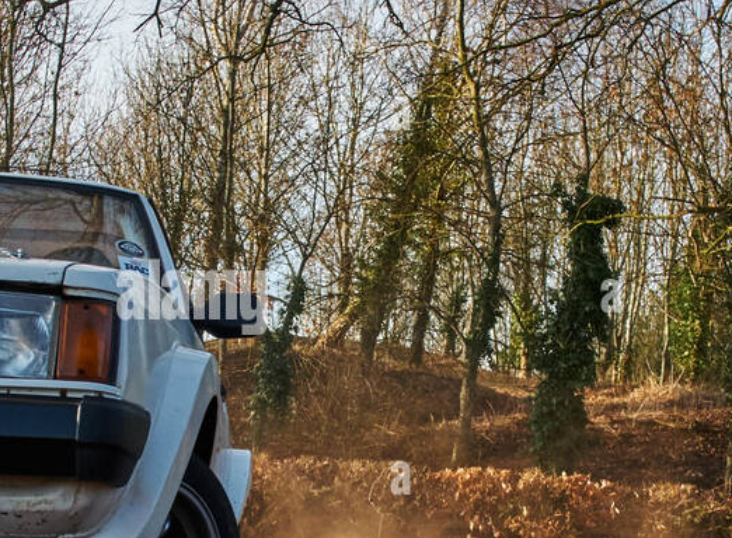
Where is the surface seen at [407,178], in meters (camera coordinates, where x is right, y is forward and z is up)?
(0.73, 25.04, 1.66)

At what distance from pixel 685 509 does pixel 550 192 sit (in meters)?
7.07

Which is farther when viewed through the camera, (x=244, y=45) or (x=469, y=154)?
(x=244, y=45)

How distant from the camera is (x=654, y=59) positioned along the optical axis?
16387 mm

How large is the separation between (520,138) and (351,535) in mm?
6876

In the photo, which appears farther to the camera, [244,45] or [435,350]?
[435,350]

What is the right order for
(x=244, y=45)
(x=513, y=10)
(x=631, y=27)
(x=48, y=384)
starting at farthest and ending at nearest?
(x=244, y=45), (x=513, y=10), (x=631, y=27), (x=48, y=384)

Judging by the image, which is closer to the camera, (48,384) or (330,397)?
(48,384)

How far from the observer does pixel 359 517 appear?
15.2 meters

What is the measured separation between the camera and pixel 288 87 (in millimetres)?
28303

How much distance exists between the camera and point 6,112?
21459 millimetres

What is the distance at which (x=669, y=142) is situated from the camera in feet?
66.2

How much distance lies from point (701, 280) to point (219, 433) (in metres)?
10.9

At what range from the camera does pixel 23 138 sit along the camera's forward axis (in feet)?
71.4

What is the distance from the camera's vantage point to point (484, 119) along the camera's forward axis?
50.4ft

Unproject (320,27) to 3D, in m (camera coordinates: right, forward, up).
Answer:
(-0.45, 12.74, 2.28)

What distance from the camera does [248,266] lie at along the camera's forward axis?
27.1m

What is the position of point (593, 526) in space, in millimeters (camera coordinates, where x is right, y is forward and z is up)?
(2699, 16136, -3090)

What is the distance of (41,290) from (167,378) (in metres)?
0.82

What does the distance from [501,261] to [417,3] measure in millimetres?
4691

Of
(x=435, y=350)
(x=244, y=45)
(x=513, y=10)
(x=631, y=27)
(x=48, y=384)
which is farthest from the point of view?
(x=435, y=350)

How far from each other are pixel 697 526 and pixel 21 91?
41.5 feet

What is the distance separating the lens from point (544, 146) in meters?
23.9
